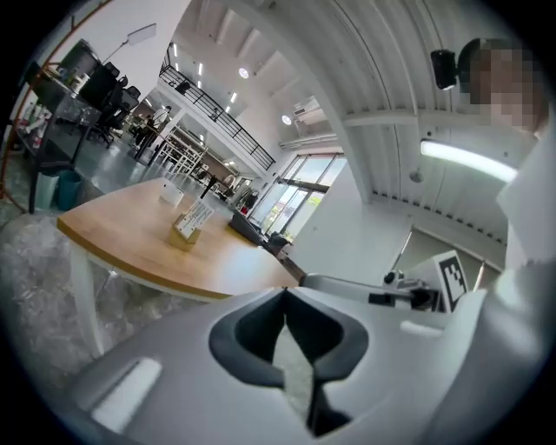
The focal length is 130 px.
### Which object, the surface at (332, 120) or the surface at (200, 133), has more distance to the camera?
The surface at (200, 133) lies farther out.

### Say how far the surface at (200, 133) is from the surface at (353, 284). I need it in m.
Approximately 6.67 m.

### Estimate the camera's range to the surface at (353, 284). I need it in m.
Roughly 0.10 m from the viewpoint.

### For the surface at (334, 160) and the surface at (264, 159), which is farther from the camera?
The surface at (264, 159) is the farther one.

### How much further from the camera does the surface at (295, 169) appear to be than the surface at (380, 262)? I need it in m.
Around 3.56 m, I think.

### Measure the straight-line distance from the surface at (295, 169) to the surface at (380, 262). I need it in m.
I'd say 4.89 m.

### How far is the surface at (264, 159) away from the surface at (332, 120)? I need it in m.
5.09 m or so.

